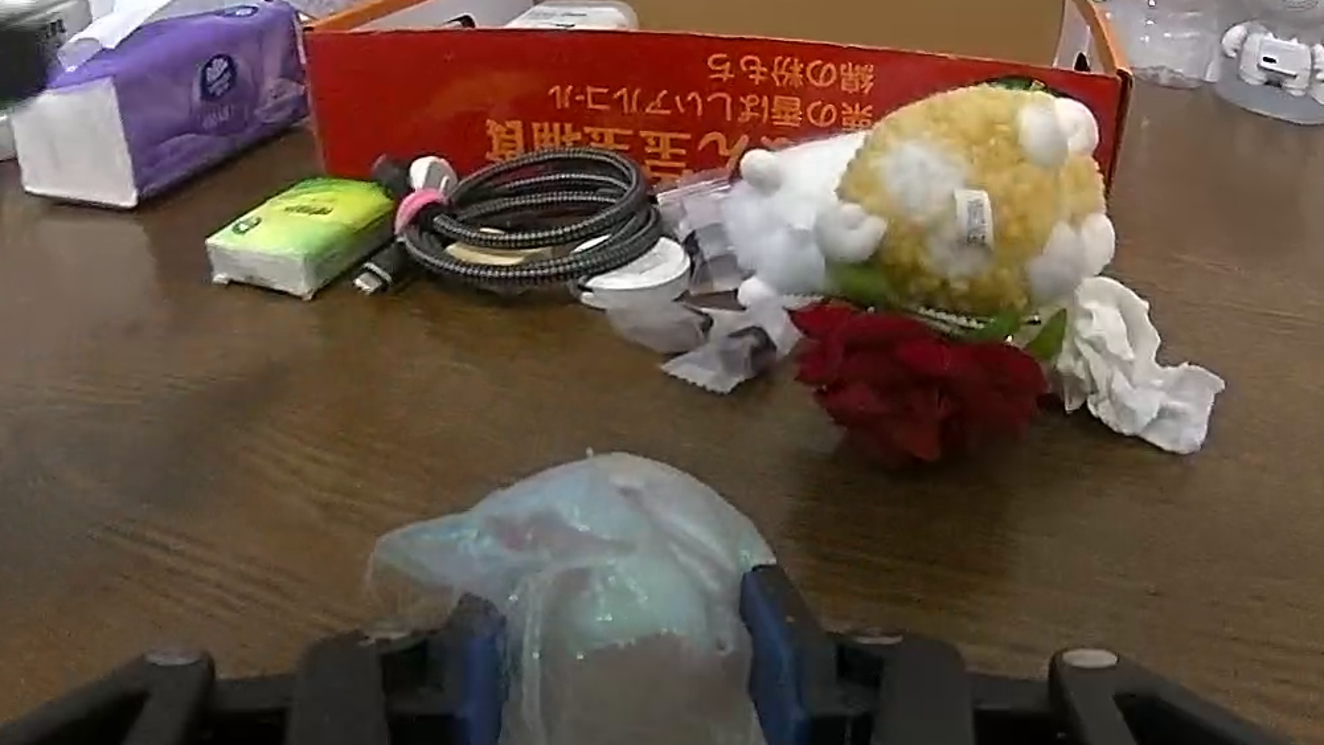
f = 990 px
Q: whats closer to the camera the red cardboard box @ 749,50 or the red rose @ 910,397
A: That would be the red rose.
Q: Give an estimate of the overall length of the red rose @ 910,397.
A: 0.05 m end to end.
